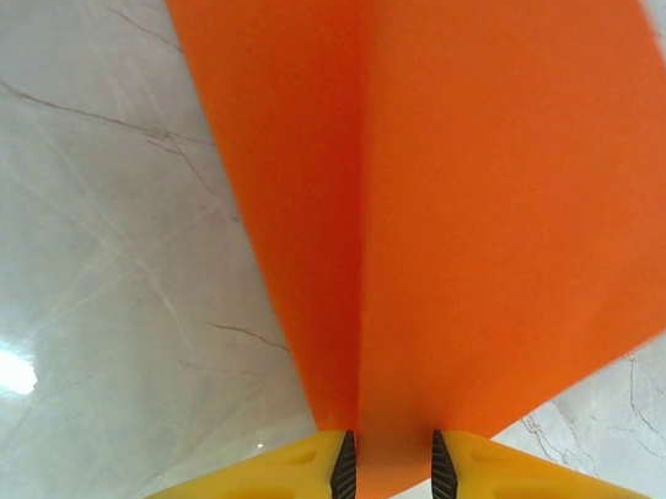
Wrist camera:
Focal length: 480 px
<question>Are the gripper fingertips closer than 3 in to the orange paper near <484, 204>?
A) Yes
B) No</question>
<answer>A</answer>
